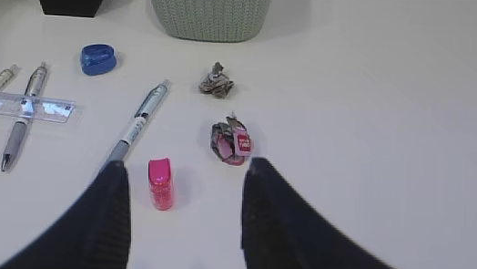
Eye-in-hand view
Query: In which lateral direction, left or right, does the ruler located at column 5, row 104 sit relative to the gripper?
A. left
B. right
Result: A
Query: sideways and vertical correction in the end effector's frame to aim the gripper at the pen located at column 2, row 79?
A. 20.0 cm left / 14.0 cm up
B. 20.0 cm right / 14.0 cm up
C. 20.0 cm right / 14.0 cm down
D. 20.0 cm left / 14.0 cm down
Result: D
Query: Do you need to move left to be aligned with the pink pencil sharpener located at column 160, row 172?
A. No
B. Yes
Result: B
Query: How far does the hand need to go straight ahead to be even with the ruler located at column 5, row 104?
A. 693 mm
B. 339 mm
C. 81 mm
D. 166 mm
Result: B
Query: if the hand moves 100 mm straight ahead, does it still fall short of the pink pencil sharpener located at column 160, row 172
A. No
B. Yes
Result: B
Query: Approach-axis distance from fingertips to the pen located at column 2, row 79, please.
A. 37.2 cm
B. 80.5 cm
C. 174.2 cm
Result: A
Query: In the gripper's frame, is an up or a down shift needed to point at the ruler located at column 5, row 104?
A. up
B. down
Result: B
